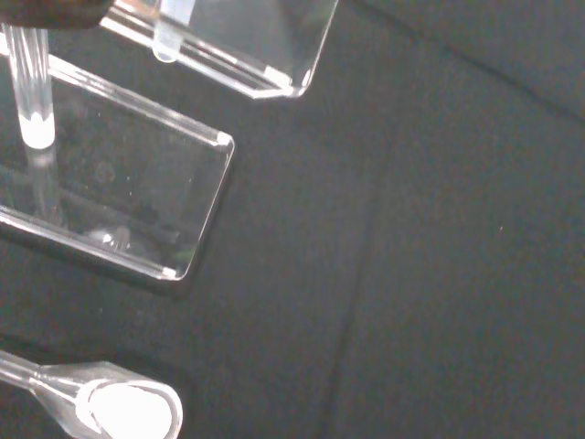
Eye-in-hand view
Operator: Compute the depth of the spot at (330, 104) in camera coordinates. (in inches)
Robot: 15.3 inches.
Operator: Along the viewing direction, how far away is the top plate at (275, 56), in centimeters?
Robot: 15.1 centimeters.
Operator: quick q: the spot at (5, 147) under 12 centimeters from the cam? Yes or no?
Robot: No.
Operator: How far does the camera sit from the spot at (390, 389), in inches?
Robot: 13.3 inches.
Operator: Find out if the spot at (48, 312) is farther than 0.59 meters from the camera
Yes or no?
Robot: No.
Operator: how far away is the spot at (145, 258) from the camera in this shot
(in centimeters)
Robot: 30.8 centimeters.
